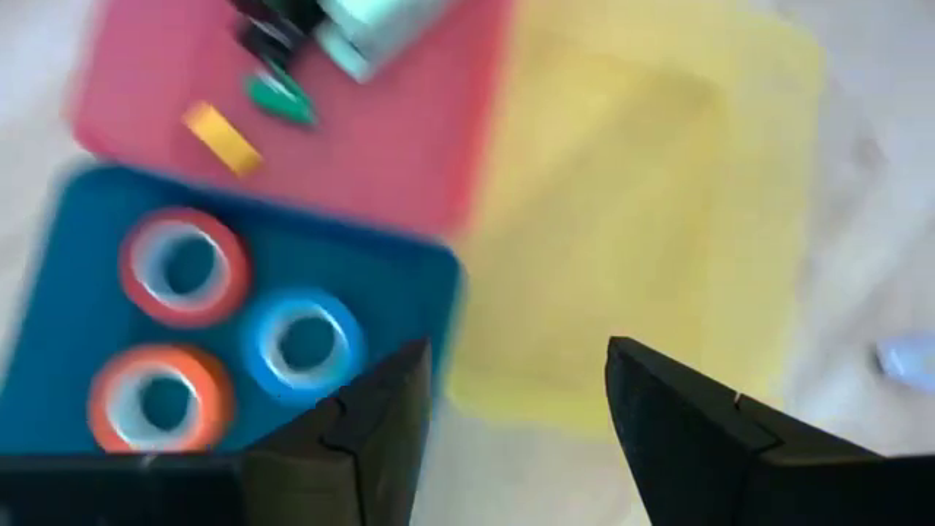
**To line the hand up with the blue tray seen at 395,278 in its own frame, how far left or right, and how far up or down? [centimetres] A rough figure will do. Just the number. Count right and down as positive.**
-6, 5

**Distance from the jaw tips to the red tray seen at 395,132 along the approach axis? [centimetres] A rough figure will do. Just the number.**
21

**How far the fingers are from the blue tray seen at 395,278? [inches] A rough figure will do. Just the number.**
8

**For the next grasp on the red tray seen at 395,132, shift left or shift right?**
left

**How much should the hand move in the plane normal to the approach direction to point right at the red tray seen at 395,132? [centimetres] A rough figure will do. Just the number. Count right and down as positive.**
-6, -3

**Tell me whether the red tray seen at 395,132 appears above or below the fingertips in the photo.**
above

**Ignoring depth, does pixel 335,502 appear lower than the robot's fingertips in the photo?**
yes

